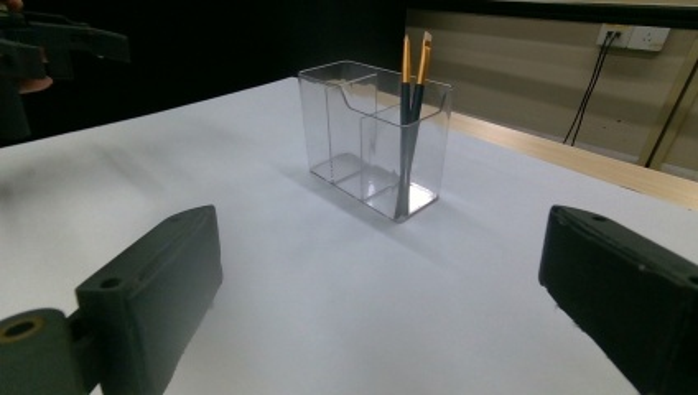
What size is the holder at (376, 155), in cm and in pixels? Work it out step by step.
Real span ≈ 11.9 cm
Opposite edges: (360, 200), (378, 67)
Span in pixels = √((378 - 360)² + (200 - 67)²) = 134 px
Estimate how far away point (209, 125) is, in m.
0.485
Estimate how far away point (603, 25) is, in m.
1.139
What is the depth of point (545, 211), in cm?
30.1
